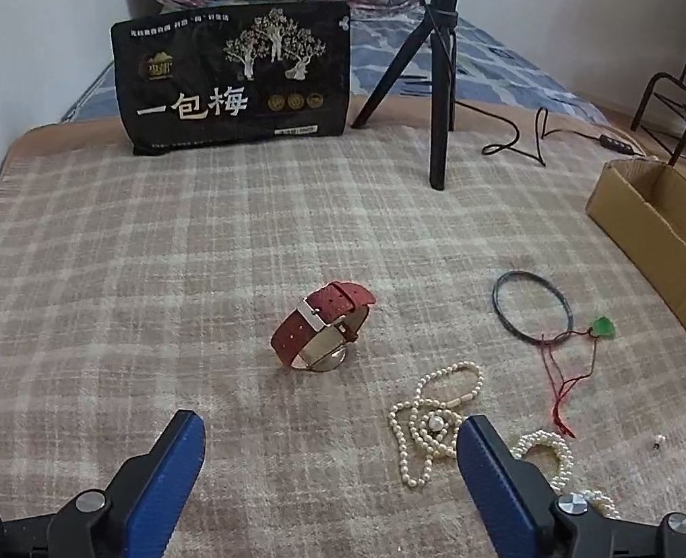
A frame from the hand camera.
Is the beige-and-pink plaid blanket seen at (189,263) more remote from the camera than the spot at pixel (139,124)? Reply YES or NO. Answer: NO.
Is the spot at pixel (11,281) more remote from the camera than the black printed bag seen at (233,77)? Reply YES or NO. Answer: NO.
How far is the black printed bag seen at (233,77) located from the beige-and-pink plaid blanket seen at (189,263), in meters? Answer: My estimate is 0.201 m.
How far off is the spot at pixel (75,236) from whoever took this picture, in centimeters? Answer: Approximately 29.8 cm.
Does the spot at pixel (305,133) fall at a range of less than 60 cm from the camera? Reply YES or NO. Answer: YES.
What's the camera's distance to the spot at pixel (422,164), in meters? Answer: Approximately 0.414 m.
